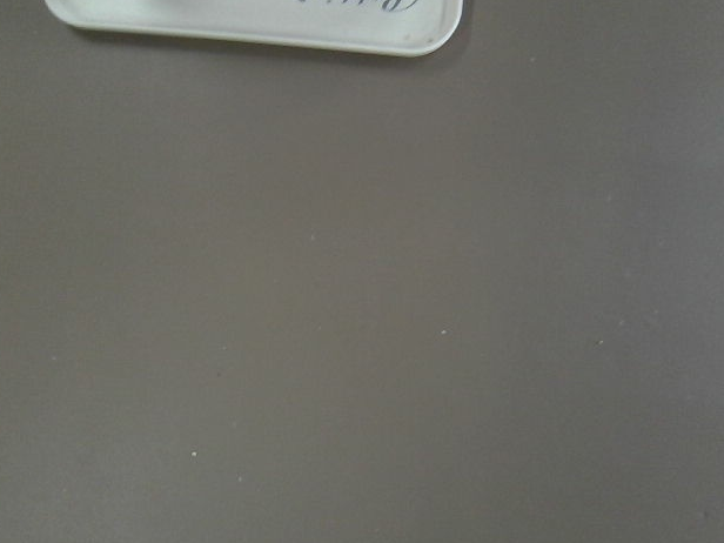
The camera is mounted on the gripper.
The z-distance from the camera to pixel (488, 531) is 380 millimeters.
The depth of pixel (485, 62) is 388 millimeters.
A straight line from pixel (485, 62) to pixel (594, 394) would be 244 millimeters long.
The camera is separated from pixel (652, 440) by 376 millimeters.
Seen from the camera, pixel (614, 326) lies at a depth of 379 millimeters.
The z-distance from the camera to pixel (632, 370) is 378 millimeters.
